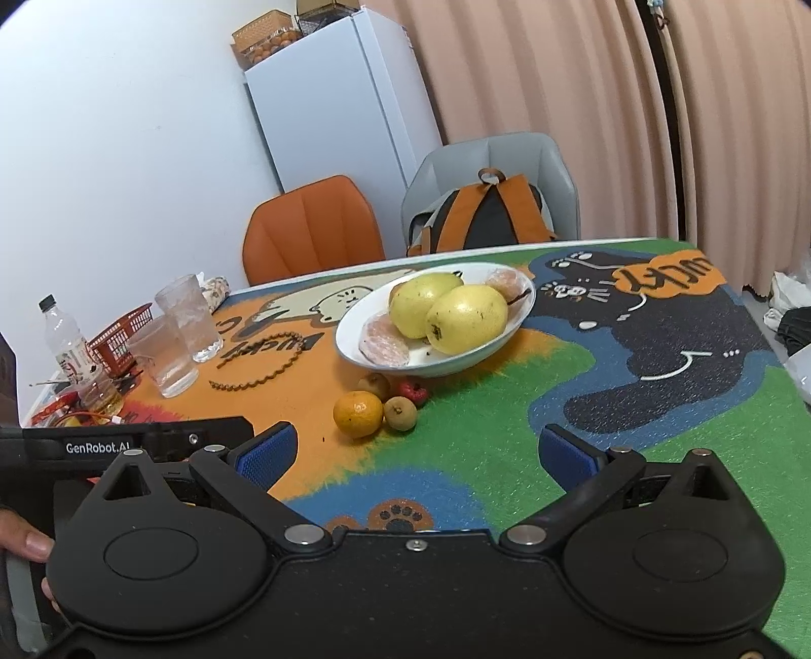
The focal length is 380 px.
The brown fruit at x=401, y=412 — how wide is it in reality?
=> Best guess: 26 mm.
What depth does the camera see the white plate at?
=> 418 mm from the camera.
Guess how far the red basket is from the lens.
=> It's roughly 557 mm from the lens.
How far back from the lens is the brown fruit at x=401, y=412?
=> The camera is 282 mm from the brown fruit at x=401, y=412.
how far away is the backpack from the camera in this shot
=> That's 818 mm.
